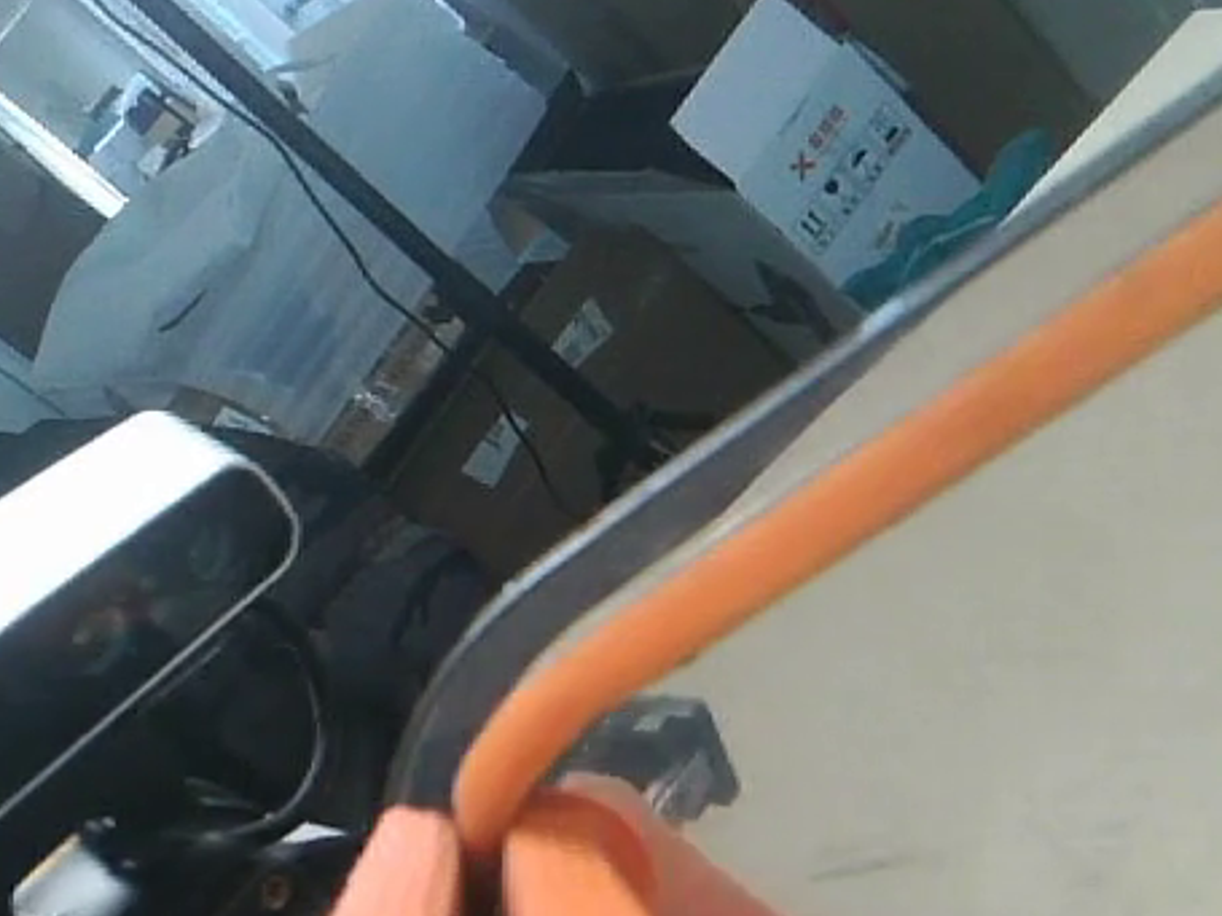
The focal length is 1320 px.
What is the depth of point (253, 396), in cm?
185.1
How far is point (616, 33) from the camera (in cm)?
197.3
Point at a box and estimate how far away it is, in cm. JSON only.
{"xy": [793, 114], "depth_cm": 153.7}
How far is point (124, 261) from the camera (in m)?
1.909
